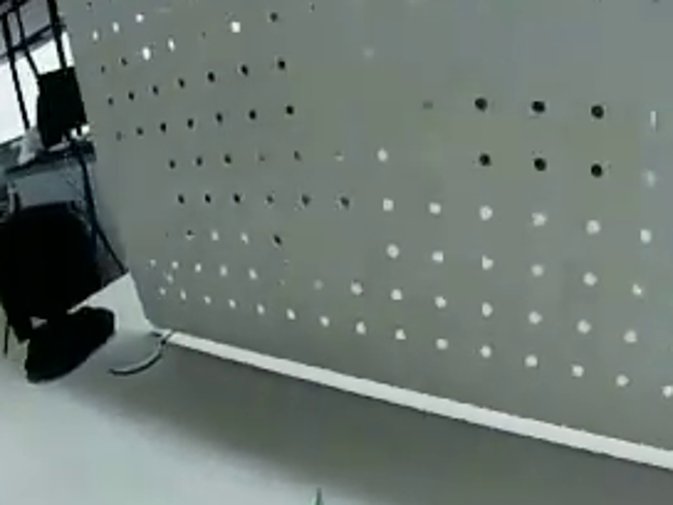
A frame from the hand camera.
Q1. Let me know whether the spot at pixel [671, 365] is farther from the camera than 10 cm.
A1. Yes

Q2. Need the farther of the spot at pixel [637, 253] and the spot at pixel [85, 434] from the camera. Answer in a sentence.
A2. The spot at pixel [85, 434] lies farther out.

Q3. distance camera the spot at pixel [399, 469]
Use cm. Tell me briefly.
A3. Roughly 26.3 cm from the viewpoint.

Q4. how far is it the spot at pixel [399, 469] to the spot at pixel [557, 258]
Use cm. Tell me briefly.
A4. About 13.8 cm, straight-line.

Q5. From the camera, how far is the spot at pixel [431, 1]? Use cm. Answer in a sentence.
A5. It's 21.3 cm away.

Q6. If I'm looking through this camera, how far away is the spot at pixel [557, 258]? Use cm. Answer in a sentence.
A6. The depth is 23.0 cm.

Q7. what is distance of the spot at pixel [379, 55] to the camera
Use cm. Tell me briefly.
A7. 23.6 cm, roughly.

